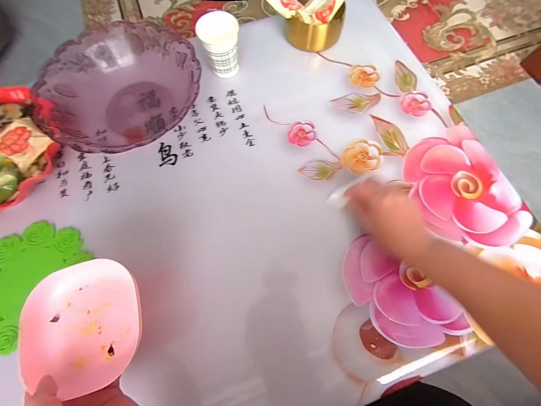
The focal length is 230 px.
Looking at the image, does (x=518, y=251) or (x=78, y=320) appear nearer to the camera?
(x=78, y=320)

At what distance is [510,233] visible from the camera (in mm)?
366

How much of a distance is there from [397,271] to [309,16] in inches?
18.72

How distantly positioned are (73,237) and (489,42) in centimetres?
168.2

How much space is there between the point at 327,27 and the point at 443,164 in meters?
0.338

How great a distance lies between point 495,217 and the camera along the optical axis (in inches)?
14.79

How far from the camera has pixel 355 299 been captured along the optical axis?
335 mm

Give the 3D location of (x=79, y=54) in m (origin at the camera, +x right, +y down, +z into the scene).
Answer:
(-0.335, -0.260, 0.412)

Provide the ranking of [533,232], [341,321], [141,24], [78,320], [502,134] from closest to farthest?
[78,320], [341,321], [533,232], [141,24], [502,134]

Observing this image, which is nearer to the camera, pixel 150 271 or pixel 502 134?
pixel 150 271

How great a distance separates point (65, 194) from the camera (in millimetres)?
390

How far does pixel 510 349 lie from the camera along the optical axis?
23.2cm

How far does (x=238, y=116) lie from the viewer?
1.421ft

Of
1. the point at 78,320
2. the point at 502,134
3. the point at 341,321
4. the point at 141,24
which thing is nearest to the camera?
the point at 78,320

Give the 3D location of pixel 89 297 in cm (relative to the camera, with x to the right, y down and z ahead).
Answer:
(-21.1, 10.9, 27.3)

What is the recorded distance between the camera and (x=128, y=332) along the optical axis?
25.8 centimetres

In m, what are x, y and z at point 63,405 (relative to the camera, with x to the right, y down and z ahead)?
(-0.194, 0.189, 0.220)

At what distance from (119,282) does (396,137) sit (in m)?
0.471

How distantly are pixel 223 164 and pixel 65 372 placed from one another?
1.057 ft

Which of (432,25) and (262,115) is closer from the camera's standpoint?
(262,115)

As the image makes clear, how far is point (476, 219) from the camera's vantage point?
372 millimetres

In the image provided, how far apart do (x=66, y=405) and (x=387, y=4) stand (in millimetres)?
1680

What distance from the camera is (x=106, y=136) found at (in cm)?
42.5
